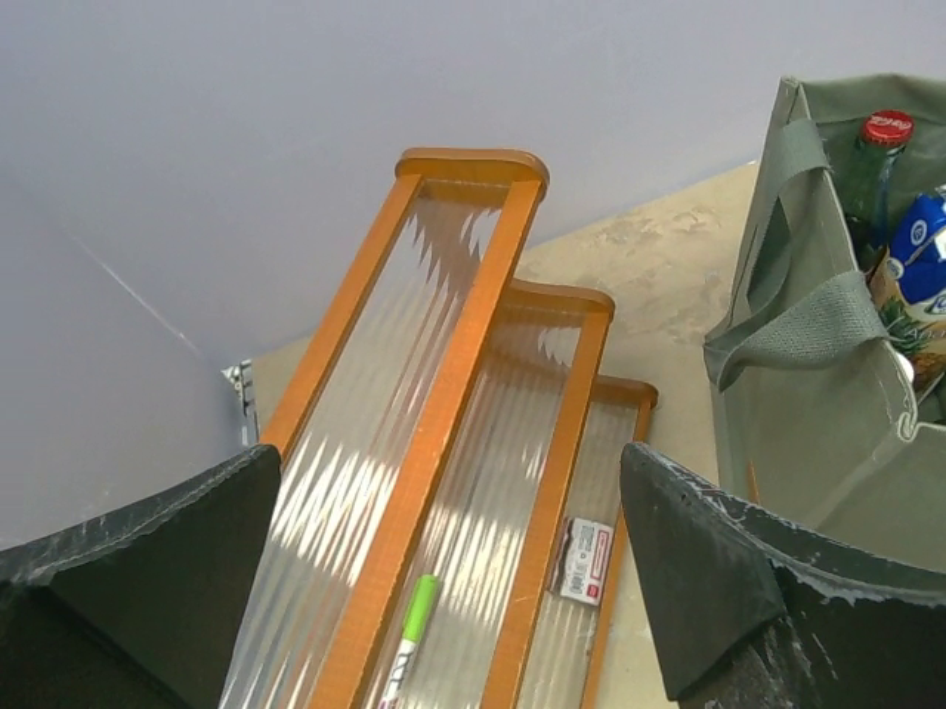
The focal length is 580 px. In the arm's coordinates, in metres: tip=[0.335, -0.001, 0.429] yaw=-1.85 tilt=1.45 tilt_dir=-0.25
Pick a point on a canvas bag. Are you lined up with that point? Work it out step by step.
Canvas bag: at (819, 420)
Going straight down, the gripper lands at: (572, 667)
Offset right in the picture: about 0.168 m
Offset up in the picture: about 0.095 m
Picture right, in the arm's axes = (cos(yaw), sin(yaw)) = (cos(-1.85), sin(-1.85)) = (-0.276, -0.961)
Picture up, in the arm's axes = (-sin(yaw), cos(yaw)) = (0.961, -0.276)
Move = offset right * picture right + offset up * picture up = 0.168 * (-0.276, -0.961) + 0.095 * (0.961, -0.276) = (0.045, -0.188) m
Target = tip + move = (0.335, -0.001) + (0.045, -0.188) = (0.380, -0.189) m
Length of the move = sqrt(0.045^2 + (-0.188)^2) = 0.193 m
Lined up (within 0.02 m)? 0.193 >= 0.02, so no
